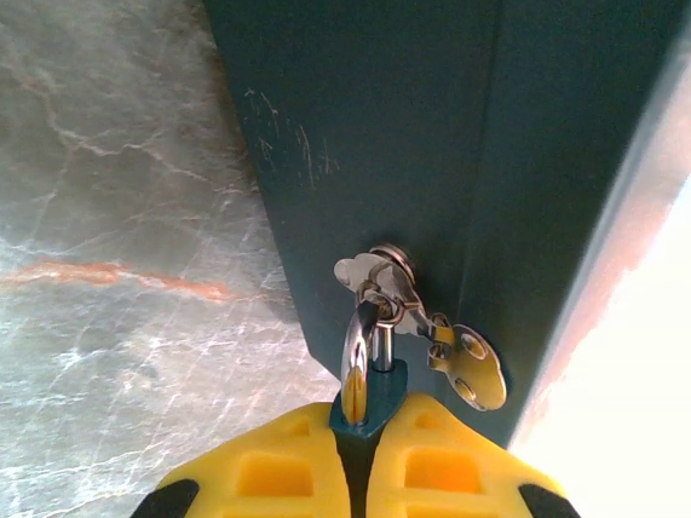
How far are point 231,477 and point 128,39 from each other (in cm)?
7.6

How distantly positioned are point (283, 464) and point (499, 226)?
47 millimetres

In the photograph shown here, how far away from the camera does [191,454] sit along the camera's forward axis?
0.578ft

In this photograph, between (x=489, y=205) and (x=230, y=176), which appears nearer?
(x=489, y=205)

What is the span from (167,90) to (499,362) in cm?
8.3

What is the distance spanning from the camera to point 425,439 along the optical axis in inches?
2.96

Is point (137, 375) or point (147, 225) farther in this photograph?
point (137, 375)

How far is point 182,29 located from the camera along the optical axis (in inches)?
3.56

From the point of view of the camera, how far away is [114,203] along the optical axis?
0.102m

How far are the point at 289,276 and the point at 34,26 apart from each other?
85 millimetres

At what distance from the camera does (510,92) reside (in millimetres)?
55

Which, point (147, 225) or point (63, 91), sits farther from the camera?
point (147, 225)

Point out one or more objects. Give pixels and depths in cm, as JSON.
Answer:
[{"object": "padlock", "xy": [375, 392], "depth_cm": 8.6}, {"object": "key", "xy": [472, 370], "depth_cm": 9.0}, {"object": "grey table", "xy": [91, 205], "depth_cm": 9.9}]

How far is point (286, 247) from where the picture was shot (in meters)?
0.130

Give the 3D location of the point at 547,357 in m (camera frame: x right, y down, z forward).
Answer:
(0.032, 0.016, 0.076)

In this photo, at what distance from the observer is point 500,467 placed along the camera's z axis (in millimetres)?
67

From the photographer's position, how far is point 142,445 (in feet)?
0.506

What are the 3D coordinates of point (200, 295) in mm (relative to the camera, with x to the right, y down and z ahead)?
(-41, 10, 134)
